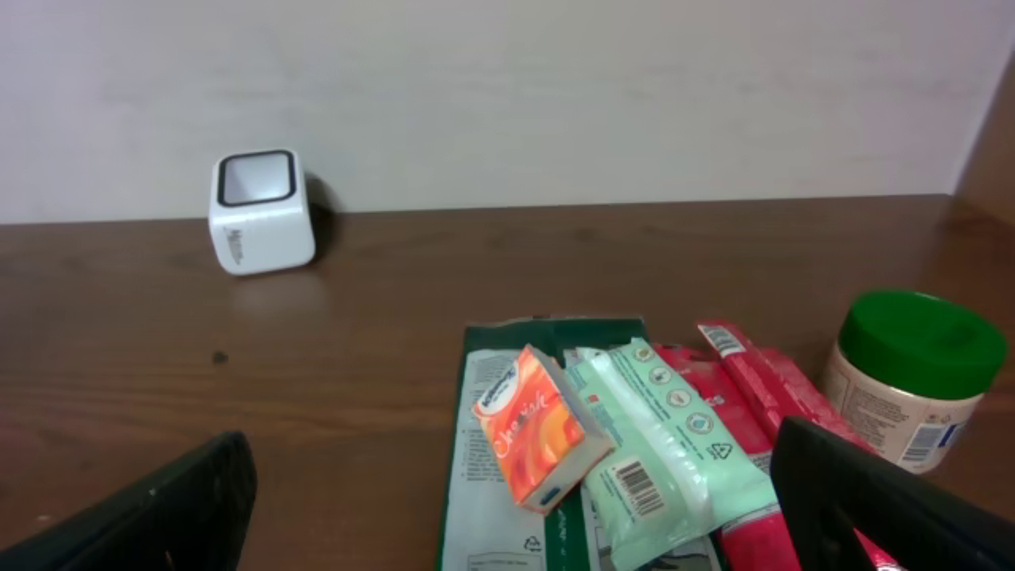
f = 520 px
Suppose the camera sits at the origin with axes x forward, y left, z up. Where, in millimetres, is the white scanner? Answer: (465, 222, 63)
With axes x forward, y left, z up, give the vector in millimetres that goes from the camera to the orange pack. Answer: (254, -17, -71)
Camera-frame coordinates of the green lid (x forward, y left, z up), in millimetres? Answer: (248, -201, -46)
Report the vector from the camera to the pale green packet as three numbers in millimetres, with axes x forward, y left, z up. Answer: (251, -80, -83)
